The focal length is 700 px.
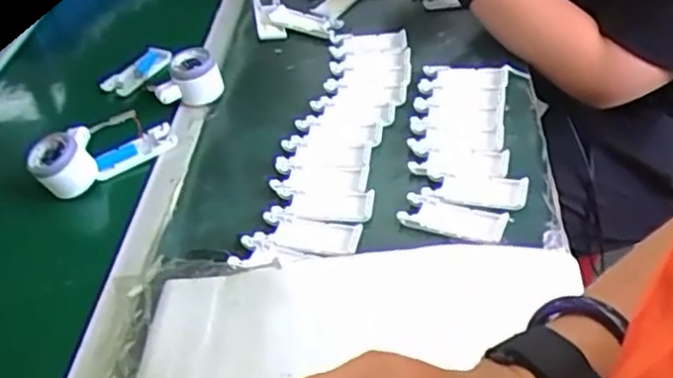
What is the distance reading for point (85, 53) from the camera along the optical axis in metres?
1.375

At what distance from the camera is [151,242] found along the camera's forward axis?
2.341ft

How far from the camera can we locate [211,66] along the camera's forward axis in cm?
87.3

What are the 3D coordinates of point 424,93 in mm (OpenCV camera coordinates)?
(107, -116, 855)

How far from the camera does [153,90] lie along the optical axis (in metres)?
0.877

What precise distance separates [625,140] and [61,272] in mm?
709

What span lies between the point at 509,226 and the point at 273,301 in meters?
0.239

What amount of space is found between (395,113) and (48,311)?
44.2 cm

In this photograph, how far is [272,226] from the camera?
2.363 ft

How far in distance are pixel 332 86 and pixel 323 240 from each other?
0.829 ft

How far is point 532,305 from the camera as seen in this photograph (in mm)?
660

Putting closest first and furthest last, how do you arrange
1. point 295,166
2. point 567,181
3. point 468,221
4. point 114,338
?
point 114,338 → point 468,221 → point 295,166 → point 567,181

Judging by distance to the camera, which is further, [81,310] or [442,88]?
[442,88]

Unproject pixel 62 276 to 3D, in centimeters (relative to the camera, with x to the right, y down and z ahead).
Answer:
(-27.9, 8.9, 71.6)

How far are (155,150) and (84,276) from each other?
0.585 ft

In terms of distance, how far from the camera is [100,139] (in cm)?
83.0

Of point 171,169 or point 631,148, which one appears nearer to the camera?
point 171,169

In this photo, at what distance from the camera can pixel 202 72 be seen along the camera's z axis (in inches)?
34.41

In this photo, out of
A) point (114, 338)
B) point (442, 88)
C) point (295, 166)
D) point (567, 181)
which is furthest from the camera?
point (567, 181)

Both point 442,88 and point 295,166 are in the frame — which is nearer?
point 295,166

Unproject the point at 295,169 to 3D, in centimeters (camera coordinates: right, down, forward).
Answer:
(-4.5, -2.1, 77.1)

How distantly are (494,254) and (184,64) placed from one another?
0.458 metres

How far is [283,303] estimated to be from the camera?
0.651 m
